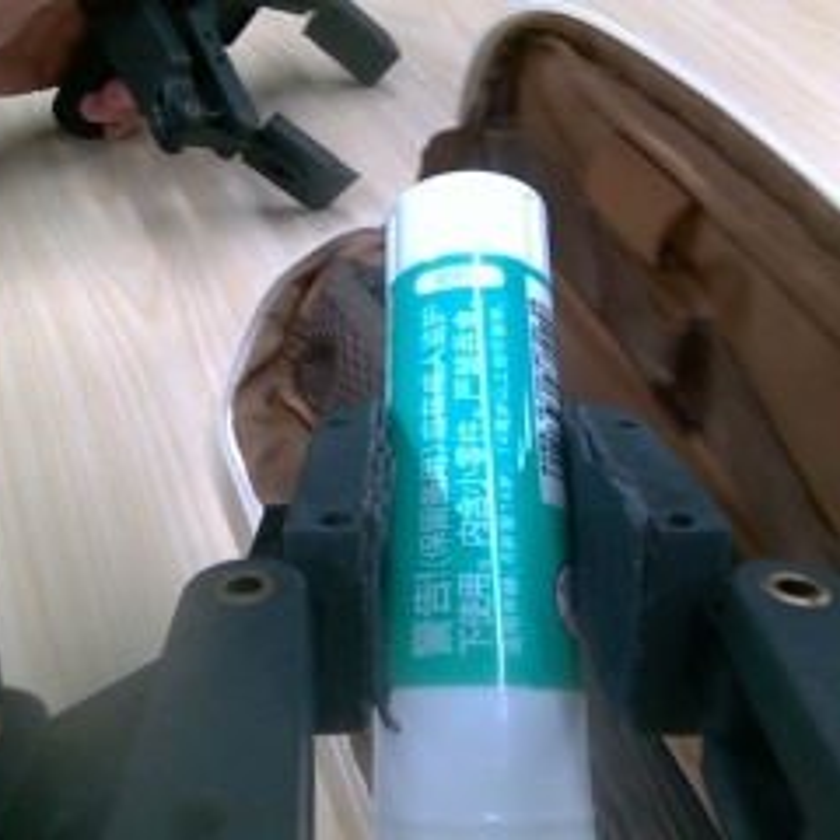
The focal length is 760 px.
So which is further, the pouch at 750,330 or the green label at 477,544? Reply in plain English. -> Of the pouch at 750,330 and the green label at 477,544, the more distant from the viewpoint is the pouch.
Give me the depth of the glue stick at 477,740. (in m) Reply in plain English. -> The glue stick at 477,740 sits 0.081 metres from the camera.
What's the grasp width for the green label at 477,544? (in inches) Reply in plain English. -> To grasp the green label at 477,544, the gripper must open about 0.8 inches.
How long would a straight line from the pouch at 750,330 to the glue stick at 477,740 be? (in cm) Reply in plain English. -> The estimated distance from the glue stick at 477,740 to the pouch at 750,330 is 10.3 centimetres.
